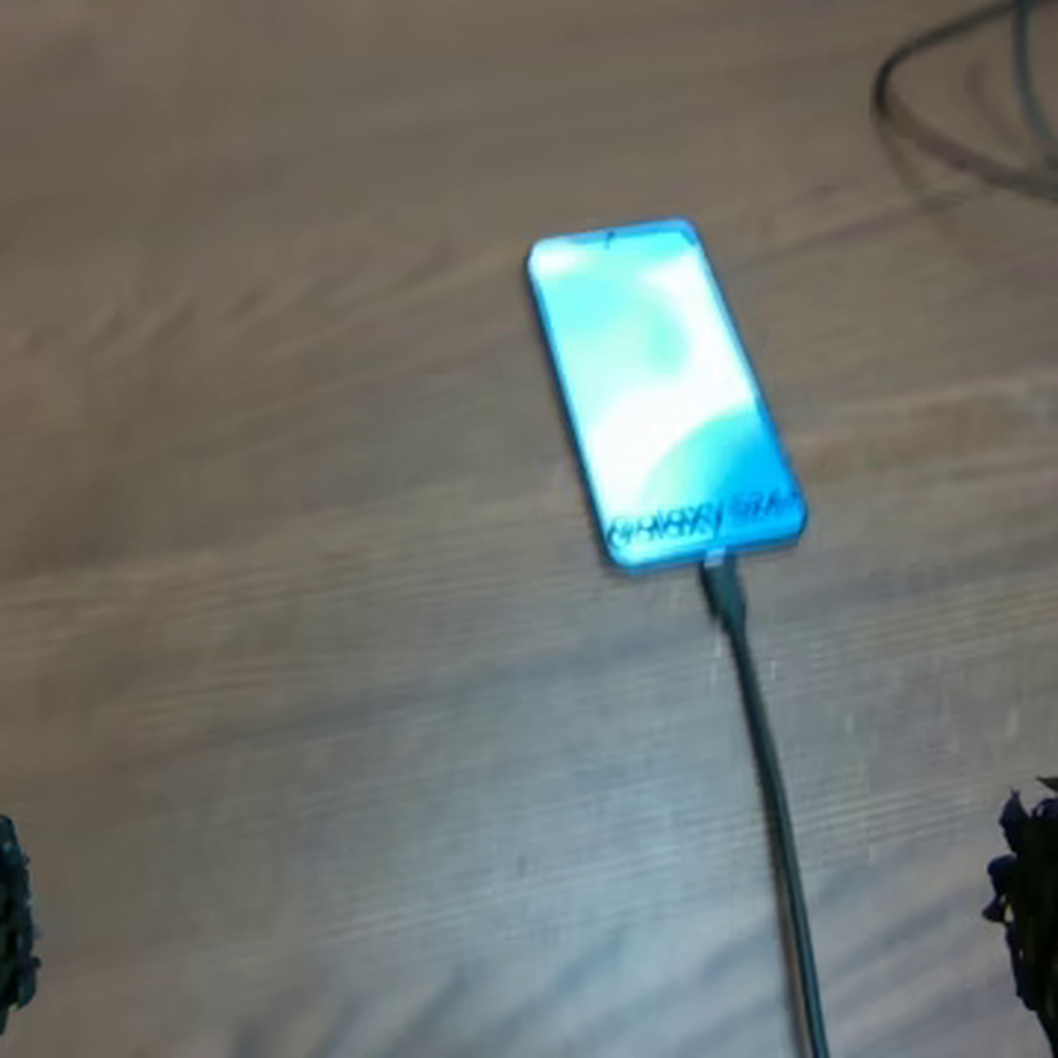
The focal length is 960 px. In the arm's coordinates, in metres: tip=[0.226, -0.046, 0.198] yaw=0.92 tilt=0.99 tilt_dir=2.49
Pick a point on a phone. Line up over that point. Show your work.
Phone: at (699, 499)
Spot straight below the gripper: (490, 1015)
Error right in the picture: about 0.076 m
Error up in the picture: about 0.168 m
Picture right, in the arm's axes = (cos(yaw), sin(yaw)) = (cos(0.92), sin(0.92)) = (0.606, 0.796)
Picture up, in the arm's axes = (-sin(yaw), cos(yaw)) = (-0.796, 0.606)
Move = error right * picture right + error up * picture up = 0.076 * (0.606, 0.796) + 0.168 * (-0.796, 0.606) = (-0.088, 0.162) m
New position = tip + move = (0.226, -0.046) + (-0.088, 0.162) = (0.138, 0.116) m
Distance to move = sqrt((-0.088)^2 + 0.162^2) = 0.184 m
Lined up before moving (within 0.02 m)? 0.184 >= 0.02, so no
